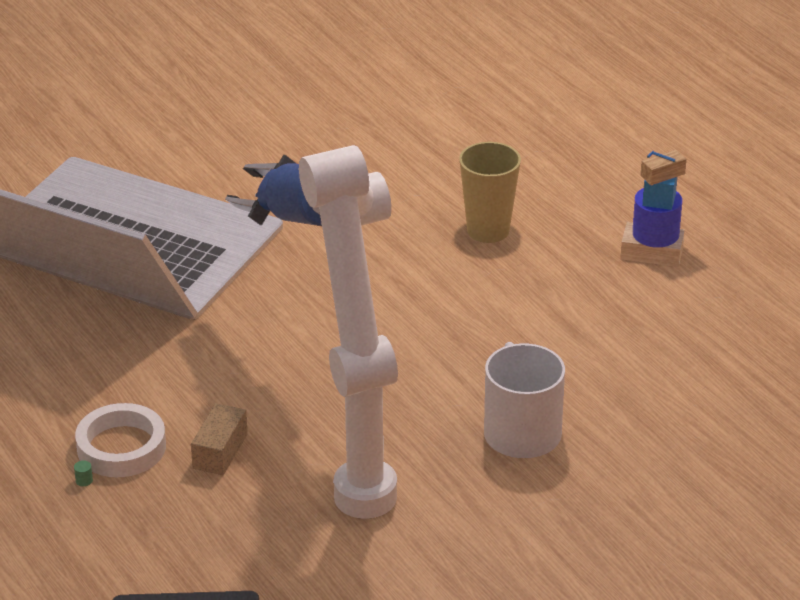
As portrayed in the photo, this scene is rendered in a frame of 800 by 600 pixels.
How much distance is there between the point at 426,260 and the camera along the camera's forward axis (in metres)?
2.907

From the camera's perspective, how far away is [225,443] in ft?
8.428

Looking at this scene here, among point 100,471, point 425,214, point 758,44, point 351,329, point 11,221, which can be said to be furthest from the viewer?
point 758,44

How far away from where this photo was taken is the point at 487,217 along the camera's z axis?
290.7 cm

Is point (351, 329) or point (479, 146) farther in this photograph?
point (479, 146)

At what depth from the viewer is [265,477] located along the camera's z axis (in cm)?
258.1

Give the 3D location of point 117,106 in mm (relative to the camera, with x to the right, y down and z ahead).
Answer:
(-396, -271, 3198)

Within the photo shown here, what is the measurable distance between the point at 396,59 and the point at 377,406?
0.964 m

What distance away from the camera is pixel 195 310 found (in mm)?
2799

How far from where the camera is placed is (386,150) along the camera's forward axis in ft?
10.195

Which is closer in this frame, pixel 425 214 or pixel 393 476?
pixel 393 476

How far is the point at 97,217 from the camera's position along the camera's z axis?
296.2cm

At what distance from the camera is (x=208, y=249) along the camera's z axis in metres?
2.906

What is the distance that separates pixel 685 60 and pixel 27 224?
3.435 feet

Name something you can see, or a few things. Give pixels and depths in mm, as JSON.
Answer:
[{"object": "cylinder", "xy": [656, 222], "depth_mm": 2856}, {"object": "cube", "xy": [660, 194], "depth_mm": 2840}]

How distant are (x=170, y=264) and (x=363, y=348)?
21.47 inches

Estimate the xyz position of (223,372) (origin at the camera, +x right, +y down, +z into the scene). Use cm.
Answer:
(-21.1, 8.7, 273.0)

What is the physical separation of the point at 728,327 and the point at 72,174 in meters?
0.898
